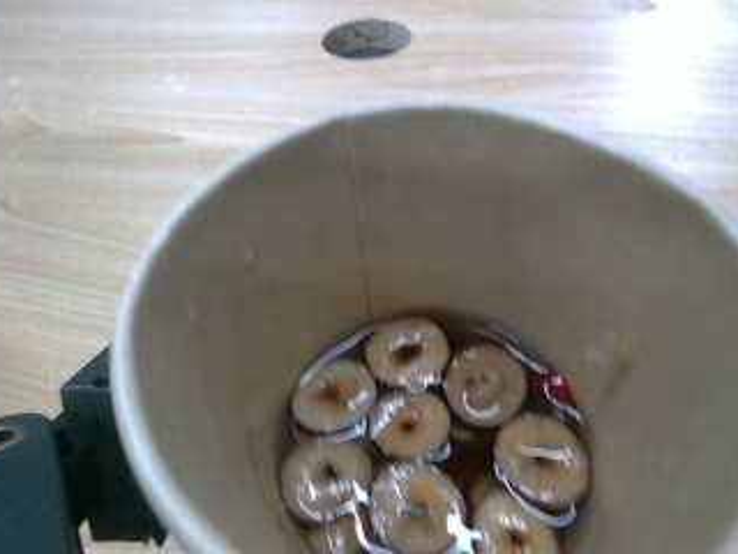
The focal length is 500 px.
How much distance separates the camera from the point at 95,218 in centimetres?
19.5

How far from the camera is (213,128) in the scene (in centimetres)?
23.0

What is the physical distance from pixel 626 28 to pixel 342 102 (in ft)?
0.536

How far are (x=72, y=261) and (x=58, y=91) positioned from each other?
13.5cm

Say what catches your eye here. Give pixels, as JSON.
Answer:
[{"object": "paper cup", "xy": [464, 335]}]

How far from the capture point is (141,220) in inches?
7.54

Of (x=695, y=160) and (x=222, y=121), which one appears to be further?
(x=222, y=121)

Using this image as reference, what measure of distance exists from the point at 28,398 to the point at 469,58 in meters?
0.238

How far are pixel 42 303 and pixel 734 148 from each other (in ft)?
0.866

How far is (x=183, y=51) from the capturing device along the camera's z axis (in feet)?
0.926

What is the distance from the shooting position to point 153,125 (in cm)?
23.5

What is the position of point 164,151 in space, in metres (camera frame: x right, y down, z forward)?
(-0.089, -0.055, 0.221)

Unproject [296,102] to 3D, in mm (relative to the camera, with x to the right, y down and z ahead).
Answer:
(-34, -83, 239)

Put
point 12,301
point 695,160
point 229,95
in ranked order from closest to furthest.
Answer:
point 12,301 → point 695,160 → point 229,95

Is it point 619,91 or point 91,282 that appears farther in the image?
point 619,91

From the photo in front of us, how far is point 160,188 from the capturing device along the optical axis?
204 millimetres

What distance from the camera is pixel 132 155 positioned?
22.0 centimetres

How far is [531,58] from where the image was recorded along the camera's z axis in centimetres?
25.2
